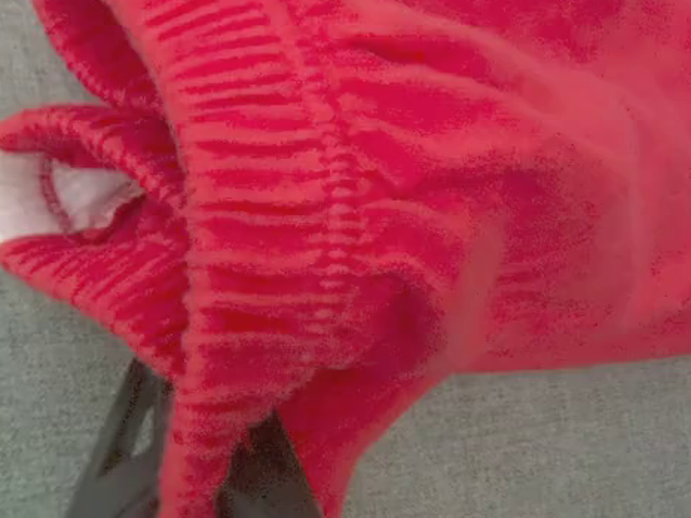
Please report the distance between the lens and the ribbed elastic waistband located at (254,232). 8.4 cm.
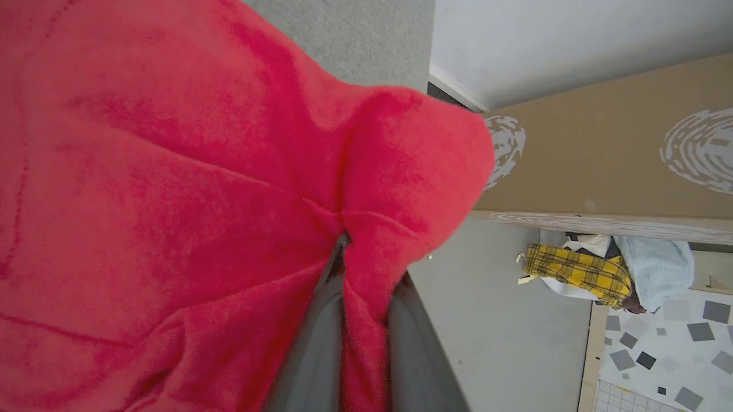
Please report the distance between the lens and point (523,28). 47.1 cm.
